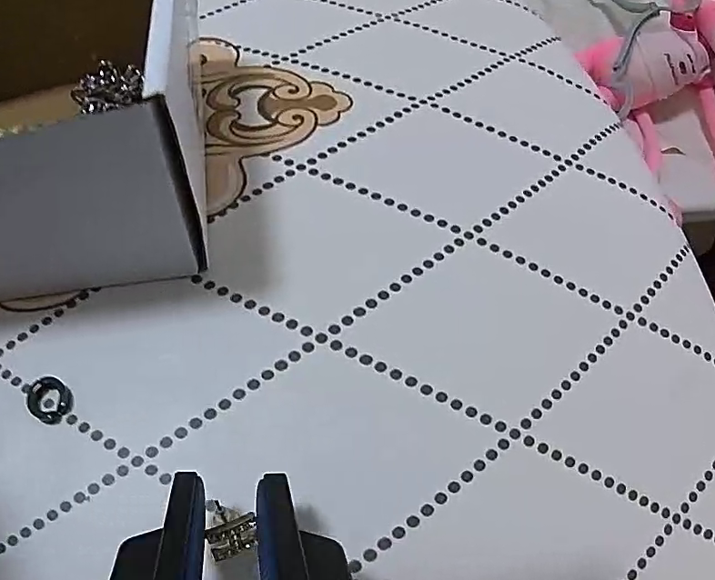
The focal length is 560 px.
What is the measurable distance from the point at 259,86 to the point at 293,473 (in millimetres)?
157

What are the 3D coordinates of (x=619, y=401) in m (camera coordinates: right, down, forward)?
(0.085, 0.032, 0.163)

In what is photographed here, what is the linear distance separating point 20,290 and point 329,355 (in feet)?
0.334

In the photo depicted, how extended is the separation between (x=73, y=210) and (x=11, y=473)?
0.259 ft

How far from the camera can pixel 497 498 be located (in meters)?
0.145

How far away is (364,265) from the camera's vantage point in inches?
7.06

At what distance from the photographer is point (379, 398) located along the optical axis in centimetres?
15.7

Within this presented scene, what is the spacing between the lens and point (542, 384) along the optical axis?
6.45 inches

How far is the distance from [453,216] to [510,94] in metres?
0.082

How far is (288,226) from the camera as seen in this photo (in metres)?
0.185

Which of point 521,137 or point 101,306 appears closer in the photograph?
point 101,306

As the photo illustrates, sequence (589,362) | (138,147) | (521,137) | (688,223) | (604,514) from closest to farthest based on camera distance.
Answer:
(138,147) < (604,514) < (589,362) < (521,137) < (688,223)

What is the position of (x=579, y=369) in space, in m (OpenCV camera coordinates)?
(0.071, 0.023, 0.168)

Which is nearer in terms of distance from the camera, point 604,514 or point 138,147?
point 138,147

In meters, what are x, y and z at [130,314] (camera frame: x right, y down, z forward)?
(-0.070, 0.007, 0.164)

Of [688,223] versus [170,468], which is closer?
[170,468]

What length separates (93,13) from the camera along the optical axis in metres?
0.194

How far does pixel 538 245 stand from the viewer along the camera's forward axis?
0.625ft

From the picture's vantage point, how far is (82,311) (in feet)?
0.533

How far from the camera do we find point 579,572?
0.135 m

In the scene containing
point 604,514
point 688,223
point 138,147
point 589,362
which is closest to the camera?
point 138,147

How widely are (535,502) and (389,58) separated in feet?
0.622

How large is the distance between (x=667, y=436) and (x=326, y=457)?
11.1 cm
